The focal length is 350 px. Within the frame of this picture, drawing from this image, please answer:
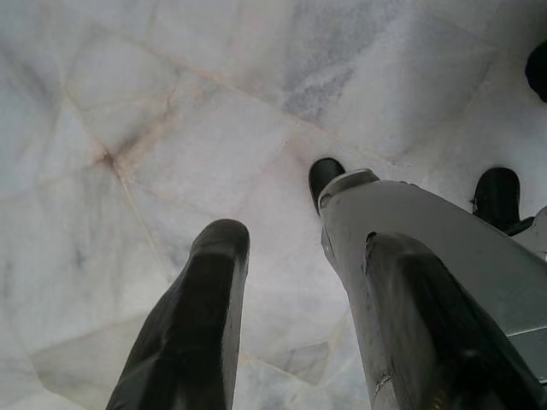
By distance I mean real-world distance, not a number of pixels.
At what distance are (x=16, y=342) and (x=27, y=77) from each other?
0.567 meters

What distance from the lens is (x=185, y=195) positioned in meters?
0.667

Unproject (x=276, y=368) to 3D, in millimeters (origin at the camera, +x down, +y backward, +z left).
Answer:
(337, -707, -2)

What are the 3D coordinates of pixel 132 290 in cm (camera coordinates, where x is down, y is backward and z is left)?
(17.9, -71.1, 29.3)

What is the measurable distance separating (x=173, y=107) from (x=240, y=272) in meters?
0.624

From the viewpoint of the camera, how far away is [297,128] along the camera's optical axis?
2.057 ft

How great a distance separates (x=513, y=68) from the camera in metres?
0.588

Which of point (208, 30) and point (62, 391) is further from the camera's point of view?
point (62, 391)

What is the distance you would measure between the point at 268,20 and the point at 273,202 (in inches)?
12.61

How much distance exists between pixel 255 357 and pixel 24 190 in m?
0.580

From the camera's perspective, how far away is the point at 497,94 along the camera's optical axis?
1.954 feet

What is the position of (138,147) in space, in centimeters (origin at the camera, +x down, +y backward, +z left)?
(-10.8, -66.1, 26.0)

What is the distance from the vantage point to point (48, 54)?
0.653 m

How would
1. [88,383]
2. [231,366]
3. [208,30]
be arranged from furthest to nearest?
[88,383] > [208,30] > [231,366]

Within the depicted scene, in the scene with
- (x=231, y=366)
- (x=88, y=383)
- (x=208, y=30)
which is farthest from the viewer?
(x=88, y=383)

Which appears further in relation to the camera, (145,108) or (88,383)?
(88,383)

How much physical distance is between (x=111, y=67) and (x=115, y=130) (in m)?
0.116

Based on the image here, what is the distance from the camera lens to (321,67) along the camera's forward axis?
0.607m

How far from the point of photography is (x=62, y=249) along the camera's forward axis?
713 mm

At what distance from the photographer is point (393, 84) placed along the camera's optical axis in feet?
1.978

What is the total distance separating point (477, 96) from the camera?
59.8 centimetres

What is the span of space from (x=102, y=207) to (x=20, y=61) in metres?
0.316
